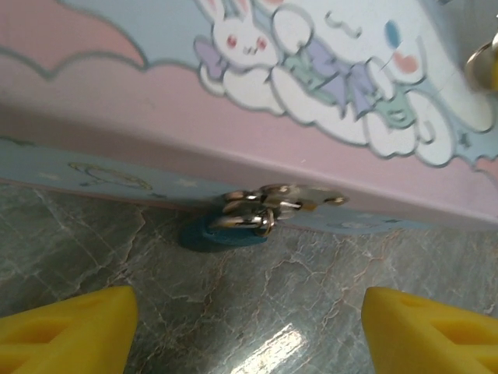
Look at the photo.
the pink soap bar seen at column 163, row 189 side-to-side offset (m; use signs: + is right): Can't see any pink soap bar.
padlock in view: Yes.
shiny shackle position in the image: column 250, row 220
